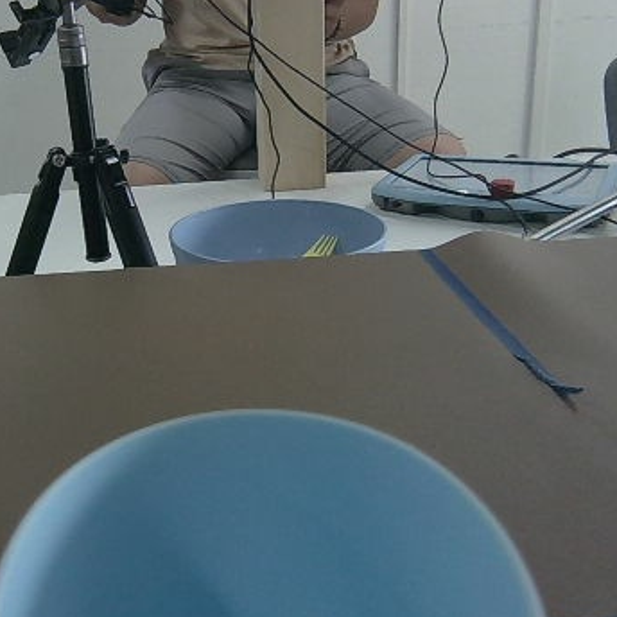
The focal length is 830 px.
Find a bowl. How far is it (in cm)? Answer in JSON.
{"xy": [257, 230], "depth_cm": 83.1}
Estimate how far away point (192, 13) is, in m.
1.63
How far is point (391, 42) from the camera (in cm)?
247.4
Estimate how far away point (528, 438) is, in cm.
40.1
